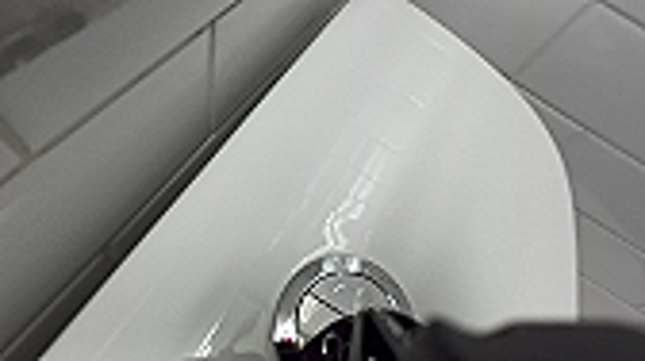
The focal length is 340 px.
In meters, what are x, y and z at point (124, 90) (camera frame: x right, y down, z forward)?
(-0.062, -0.032, 0.111)

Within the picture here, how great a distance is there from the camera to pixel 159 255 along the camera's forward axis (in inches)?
5.40

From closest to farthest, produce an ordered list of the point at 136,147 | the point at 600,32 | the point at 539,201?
the point at 136,147 < the point at 539,201 < the point at 600,32

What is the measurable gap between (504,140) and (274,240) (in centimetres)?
16.2

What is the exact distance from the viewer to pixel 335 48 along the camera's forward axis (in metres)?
0.21

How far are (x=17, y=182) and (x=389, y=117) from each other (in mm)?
174

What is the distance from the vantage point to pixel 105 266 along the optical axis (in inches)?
6.65

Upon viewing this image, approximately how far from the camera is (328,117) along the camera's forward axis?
194mm

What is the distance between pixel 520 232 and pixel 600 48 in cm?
17.5

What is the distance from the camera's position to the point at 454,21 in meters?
0.29

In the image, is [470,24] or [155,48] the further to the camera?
[470,24]

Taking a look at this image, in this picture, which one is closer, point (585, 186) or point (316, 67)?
point (316, 67)

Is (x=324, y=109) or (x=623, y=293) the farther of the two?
(x=623, y=293)

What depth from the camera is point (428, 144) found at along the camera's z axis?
206 mm

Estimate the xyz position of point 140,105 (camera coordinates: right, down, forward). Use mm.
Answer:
(-63, -30, 123)

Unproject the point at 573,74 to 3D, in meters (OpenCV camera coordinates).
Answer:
(0.207, -0.093, 0.276)

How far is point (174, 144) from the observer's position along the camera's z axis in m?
0.16

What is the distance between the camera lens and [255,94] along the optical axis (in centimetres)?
22.7

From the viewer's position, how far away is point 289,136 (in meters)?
0.18

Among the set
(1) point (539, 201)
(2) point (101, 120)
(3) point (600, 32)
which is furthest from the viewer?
(3) point (600, 32)

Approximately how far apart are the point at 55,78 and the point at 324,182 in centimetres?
12.2

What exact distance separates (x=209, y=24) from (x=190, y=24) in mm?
13

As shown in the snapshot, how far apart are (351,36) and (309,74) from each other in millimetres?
49
